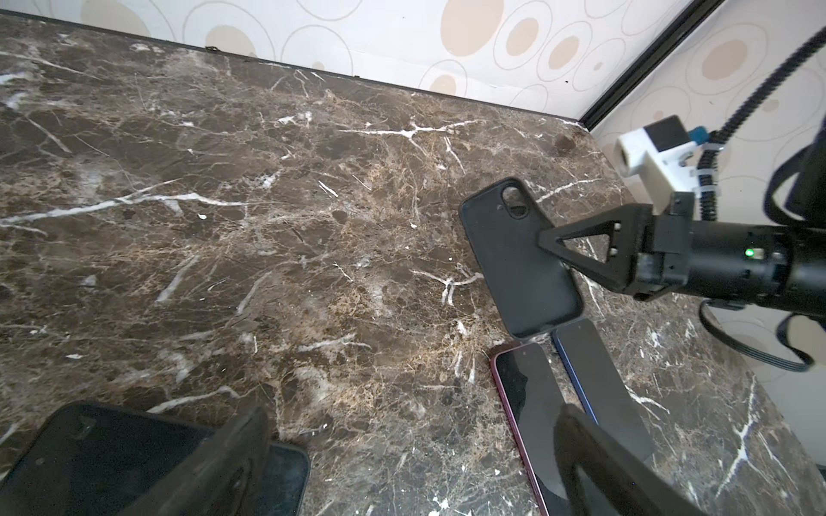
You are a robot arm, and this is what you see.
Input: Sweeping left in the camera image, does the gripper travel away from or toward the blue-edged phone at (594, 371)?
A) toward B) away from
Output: B)
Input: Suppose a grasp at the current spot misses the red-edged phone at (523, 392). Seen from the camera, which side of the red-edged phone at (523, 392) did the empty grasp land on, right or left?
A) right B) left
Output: B)
